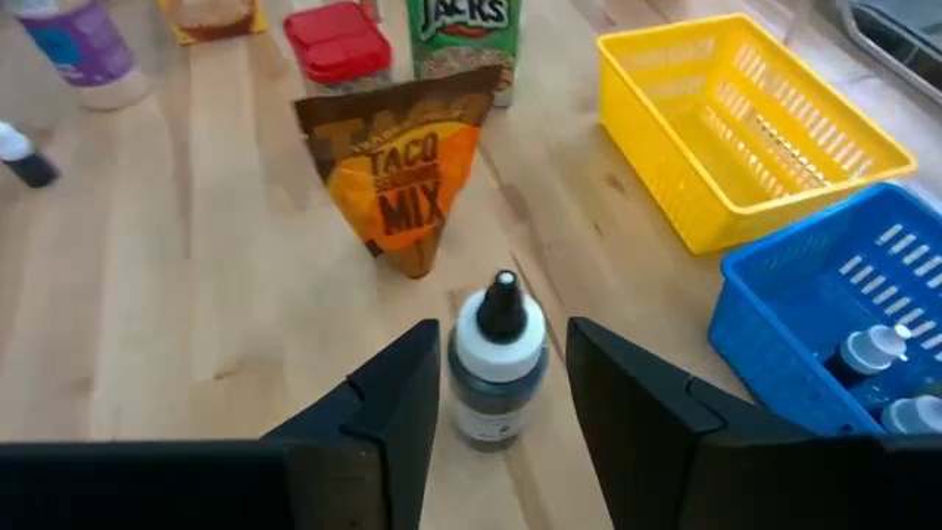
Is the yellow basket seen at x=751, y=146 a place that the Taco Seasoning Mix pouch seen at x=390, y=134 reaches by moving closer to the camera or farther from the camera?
farther
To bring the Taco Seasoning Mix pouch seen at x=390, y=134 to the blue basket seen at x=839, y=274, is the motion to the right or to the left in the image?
right
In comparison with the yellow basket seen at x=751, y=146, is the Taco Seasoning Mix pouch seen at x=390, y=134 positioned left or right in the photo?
left
